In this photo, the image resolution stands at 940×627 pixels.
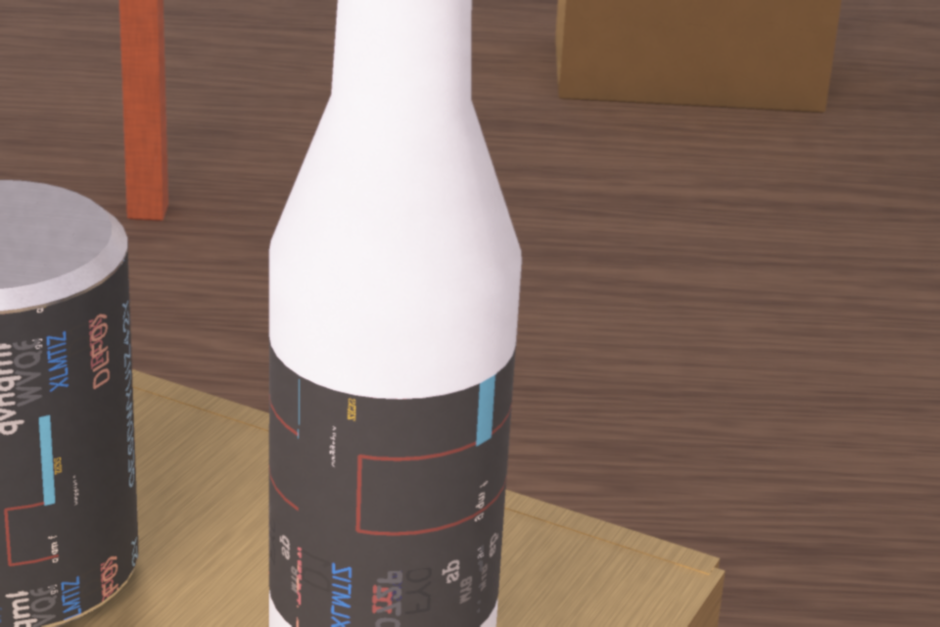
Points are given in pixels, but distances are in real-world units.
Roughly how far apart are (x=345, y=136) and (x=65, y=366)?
0.121 meters

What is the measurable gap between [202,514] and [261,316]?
186.5 cm

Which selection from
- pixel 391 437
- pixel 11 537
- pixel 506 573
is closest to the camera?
pixel 391 437

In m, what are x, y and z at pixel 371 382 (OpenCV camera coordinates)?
(-0.023, 0.016, 0.463)

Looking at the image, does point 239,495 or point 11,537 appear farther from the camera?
point 239,495

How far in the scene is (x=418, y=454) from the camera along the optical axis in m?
0.473

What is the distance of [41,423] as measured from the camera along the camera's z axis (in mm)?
530

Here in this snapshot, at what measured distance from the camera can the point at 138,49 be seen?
2.571m

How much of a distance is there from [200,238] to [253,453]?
2.027 m

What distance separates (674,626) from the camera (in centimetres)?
58.2

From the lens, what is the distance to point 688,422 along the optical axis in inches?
90.84

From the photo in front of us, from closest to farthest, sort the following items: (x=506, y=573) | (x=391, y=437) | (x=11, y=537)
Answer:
(x=391, y=437)
(x=11, y=537)
(x=506, y=573)

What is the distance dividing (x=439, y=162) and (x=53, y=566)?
18.1 centimetres

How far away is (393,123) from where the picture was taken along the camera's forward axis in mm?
447

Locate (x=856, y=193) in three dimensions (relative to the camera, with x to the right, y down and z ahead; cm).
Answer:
(55.3, -17.2, 287.9)

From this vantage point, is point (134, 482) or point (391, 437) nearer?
point (391, 437)

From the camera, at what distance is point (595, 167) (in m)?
2.915

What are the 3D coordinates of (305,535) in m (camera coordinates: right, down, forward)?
(-0.040, 0.054, 0.491)

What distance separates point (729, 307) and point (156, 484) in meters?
1.973

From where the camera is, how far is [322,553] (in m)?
0.490

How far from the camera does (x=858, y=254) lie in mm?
2709

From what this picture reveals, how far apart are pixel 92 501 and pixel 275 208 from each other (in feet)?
7.236

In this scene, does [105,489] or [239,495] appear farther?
[239,495]
